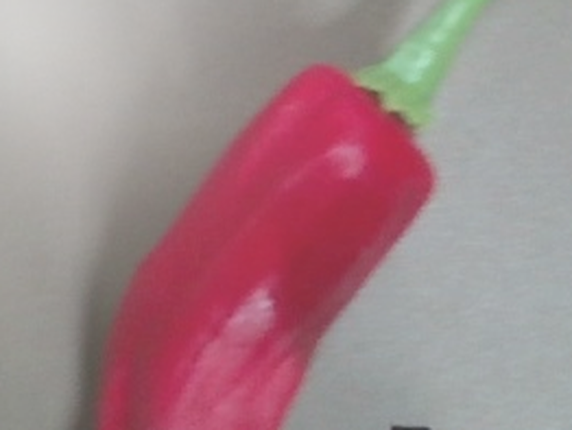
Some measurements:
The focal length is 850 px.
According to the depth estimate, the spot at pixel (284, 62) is 18.0 cm from the camera.
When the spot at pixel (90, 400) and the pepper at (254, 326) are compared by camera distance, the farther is the spot at pixel (90, 400).
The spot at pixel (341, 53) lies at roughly 18.0 cm from the camera.
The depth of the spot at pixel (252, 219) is 16.1 cm.
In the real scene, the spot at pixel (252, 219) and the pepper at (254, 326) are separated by 2.1 cm, point to point.
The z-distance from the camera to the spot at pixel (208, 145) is 18.4 cm.
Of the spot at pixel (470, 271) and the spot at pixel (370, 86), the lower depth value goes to the spot at pixel (370, 86).
